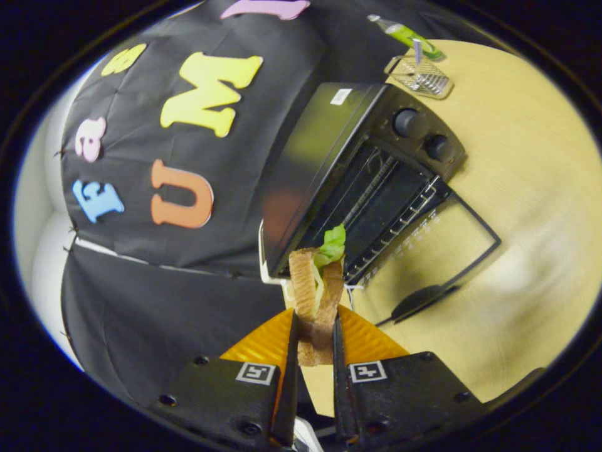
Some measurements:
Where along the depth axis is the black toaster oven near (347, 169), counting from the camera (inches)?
7.9
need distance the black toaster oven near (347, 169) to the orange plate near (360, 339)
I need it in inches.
6.9
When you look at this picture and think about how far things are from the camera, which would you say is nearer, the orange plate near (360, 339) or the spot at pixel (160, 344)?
orange plate near (360, 339)
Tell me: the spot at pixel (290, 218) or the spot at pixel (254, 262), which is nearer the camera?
spot at pixel (290, 218)
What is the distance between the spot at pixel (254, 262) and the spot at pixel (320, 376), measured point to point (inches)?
26.8
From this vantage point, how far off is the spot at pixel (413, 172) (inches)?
8.4
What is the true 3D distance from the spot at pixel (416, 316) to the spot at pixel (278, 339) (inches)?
9.5
